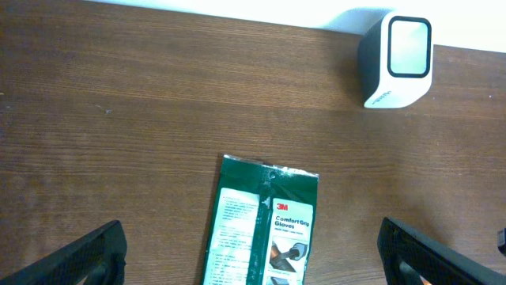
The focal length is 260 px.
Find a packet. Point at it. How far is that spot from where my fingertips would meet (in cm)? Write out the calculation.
Where the fingertips would meet: at (251, 234), depth ≈ 9.5 cm
Packet: at (264, 210), depth ≈ 34.1 cm
Ahead = object depth - fingertip depth = 34.1 - 9.5 = 24.6 cm
Right of the fingertips ≈ 1.5 cm
Down from the fingertips ≈ 5.6 cm
Distance = √(ahead² + right² + down²) = √(24.6² + 1.5² + 5.6²) = 25.3 cm
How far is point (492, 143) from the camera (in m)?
0.457
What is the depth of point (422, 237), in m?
0.078
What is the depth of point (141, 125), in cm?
34.2
